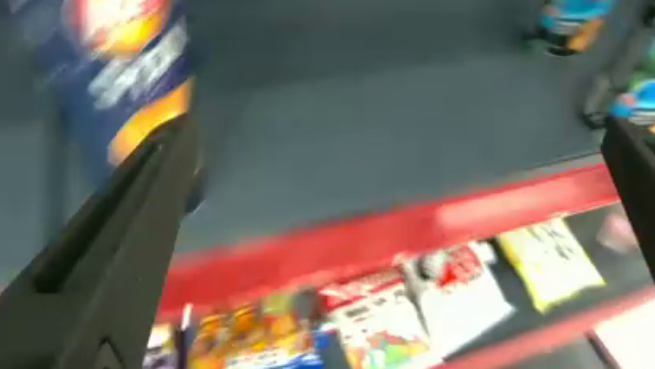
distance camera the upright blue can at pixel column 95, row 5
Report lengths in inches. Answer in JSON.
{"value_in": 8.7}
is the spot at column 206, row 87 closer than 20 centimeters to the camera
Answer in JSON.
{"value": false}
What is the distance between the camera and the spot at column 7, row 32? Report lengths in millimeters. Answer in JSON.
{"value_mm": 446}
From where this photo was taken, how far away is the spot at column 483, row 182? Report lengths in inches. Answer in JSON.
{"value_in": 14.8}
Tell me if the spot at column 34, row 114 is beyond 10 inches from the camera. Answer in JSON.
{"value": true}
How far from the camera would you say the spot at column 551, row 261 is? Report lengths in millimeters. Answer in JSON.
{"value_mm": 816}
